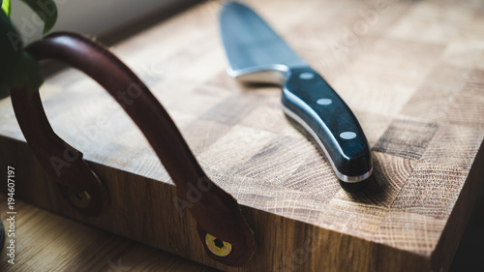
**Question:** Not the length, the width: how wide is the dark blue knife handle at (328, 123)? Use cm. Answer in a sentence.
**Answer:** Measured across, the dark blue knife handle at (328, 123) comes to 2.8 cm.

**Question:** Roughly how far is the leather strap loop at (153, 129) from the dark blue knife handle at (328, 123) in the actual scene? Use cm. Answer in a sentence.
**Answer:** The dark blue knife handle at (328, 123) lies at a distance from the leather strap loop at (153, 129) of about 12.6 cm.

